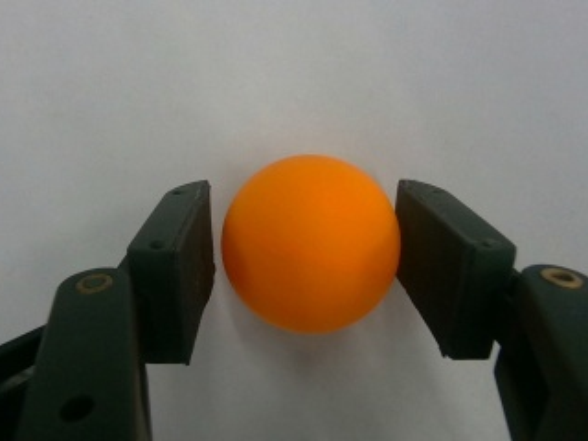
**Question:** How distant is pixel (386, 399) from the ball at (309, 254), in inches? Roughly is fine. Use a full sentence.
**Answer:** Taking depth into account, the ball at (309, 254) and pixel (386, 399) are 2in apart.

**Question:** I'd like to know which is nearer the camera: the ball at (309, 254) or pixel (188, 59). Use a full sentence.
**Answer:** Of the ball at (309, 254) and pixel (188, 59), the camera is closer to the ball at (309, 254).

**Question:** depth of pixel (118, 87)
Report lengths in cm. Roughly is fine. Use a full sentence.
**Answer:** Pixel (118, 87) lies at roughly 11cm from the camera.

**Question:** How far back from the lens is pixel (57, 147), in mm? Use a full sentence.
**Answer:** The camera is separated from pixel (57, 147) by 110mm.

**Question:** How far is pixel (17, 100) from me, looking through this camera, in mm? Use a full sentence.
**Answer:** Seen from the camera, pixel (17, 100) lies at a depth of 110mm.

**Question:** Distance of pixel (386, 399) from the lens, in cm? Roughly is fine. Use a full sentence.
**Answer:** The range from the camera to pixel (386, 399) is 11cm.

